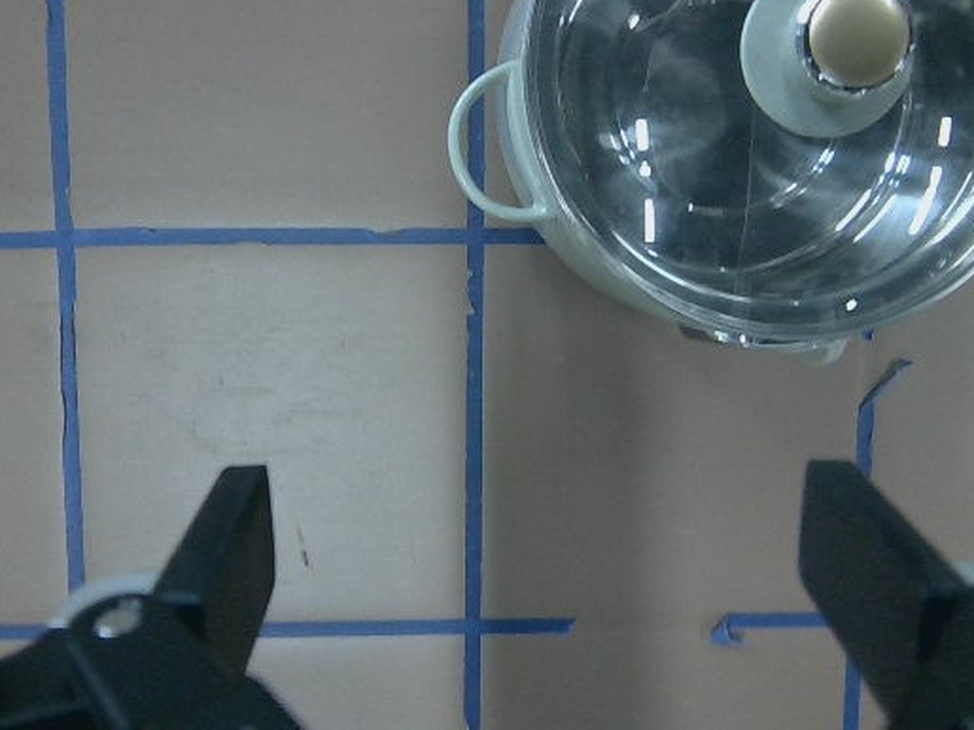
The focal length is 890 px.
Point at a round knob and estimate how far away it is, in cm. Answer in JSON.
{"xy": [857, 21], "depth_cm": 32.2}
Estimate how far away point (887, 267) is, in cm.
41.1
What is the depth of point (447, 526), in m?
0.535
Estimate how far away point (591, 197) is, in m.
0.393
